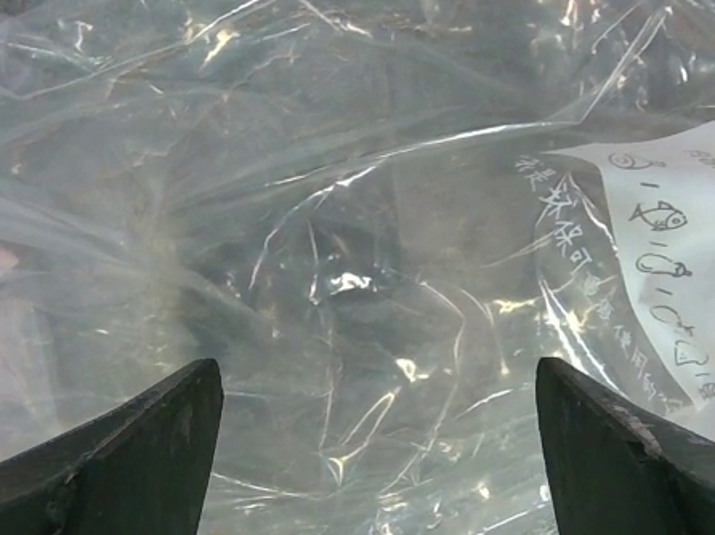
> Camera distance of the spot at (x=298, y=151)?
192 millimetres
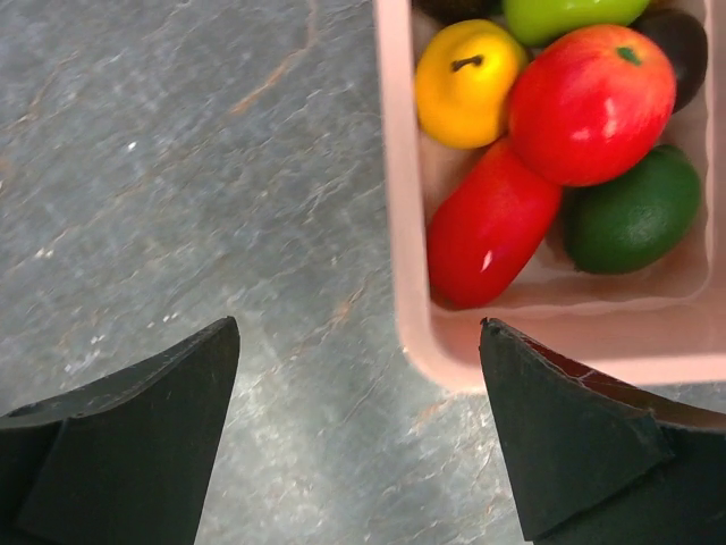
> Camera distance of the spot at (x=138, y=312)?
337 millimetres
